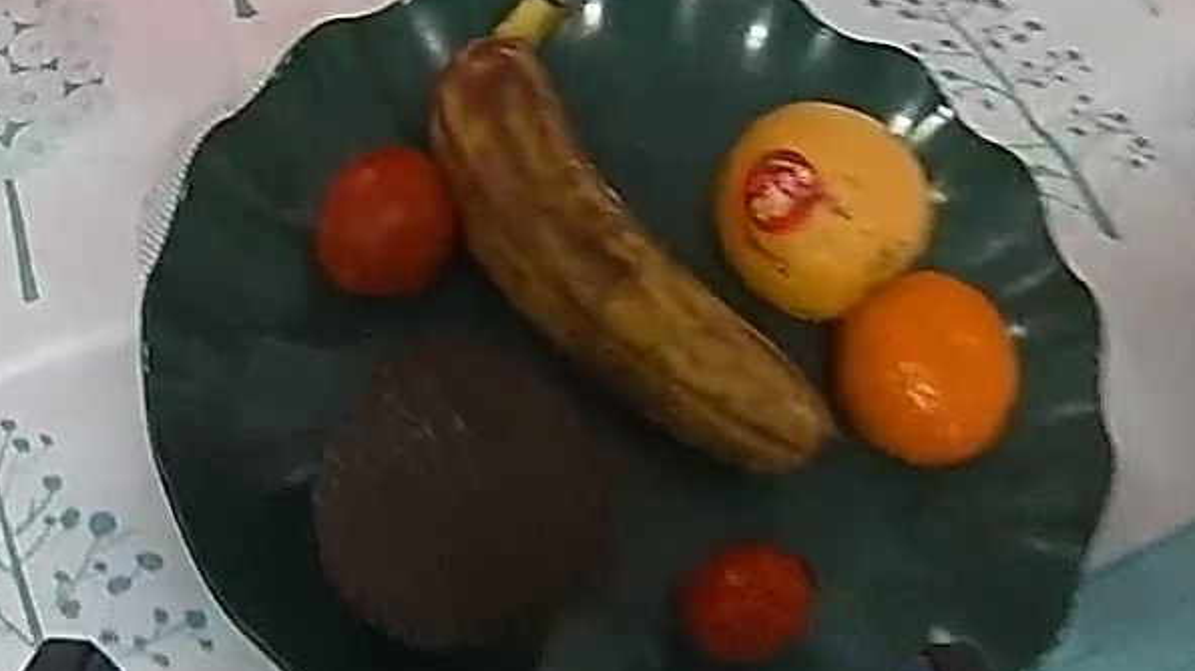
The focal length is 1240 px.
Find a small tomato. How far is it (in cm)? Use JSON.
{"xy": [386, 221], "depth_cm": 29.4}
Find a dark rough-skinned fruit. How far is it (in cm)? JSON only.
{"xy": [460, 499], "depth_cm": 23.3}
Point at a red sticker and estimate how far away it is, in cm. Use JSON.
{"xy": [782, 193], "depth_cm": 28.6}
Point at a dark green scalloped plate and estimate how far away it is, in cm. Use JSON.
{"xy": [1023, 268], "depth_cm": 31.4}
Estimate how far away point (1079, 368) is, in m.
0.30
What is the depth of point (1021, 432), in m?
0.30
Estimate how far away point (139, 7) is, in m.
0.36
